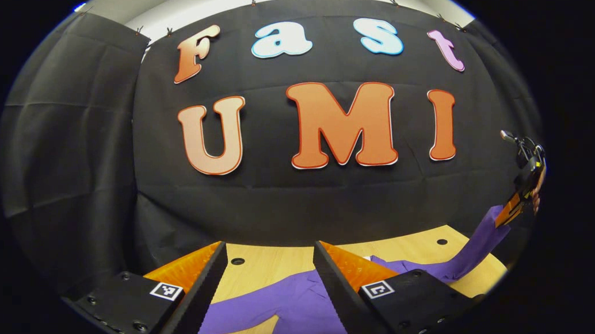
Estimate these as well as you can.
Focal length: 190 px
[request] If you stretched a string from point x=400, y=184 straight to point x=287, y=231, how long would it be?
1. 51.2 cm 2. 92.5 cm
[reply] 1
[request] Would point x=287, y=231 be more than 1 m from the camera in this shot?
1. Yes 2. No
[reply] 2
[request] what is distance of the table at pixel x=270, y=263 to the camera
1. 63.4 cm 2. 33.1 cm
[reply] 1
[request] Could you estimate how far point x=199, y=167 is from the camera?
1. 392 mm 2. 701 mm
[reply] 2
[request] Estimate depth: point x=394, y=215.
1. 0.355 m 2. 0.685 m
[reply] 2
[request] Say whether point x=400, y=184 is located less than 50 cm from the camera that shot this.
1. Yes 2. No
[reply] 2
